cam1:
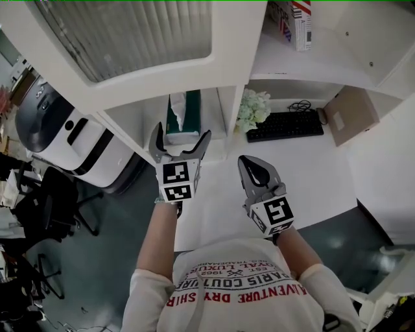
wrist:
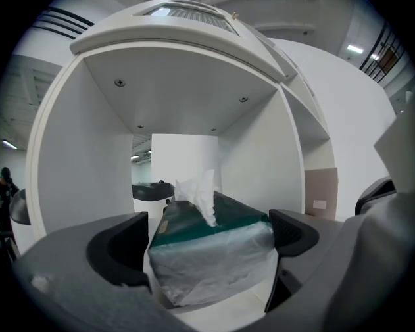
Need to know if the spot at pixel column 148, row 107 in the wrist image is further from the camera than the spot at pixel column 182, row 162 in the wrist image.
Nope

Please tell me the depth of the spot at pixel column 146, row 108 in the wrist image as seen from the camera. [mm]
142

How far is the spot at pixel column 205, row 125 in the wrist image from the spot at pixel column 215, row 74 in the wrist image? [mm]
144

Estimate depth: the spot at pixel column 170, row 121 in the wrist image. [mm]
197

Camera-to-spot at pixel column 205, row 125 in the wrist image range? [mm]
237

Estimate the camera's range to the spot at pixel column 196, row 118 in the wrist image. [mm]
197

